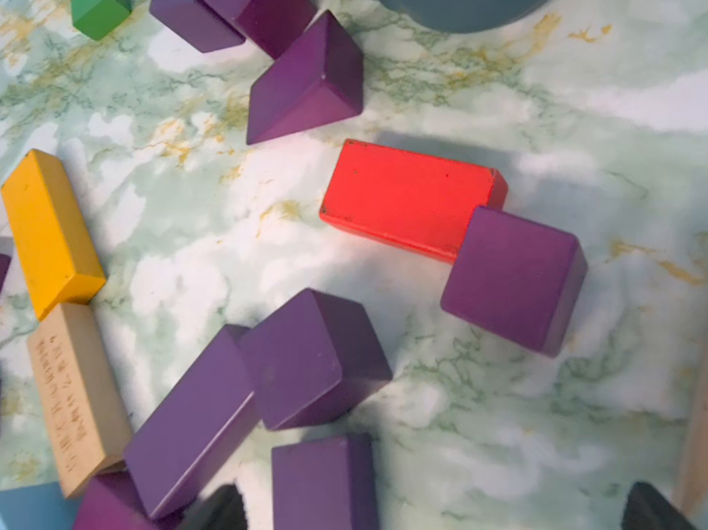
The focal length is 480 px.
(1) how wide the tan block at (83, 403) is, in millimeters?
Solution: 30
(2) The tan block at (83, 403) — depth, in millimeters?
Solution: 188
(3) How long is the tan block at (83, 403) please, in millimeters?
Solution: 73
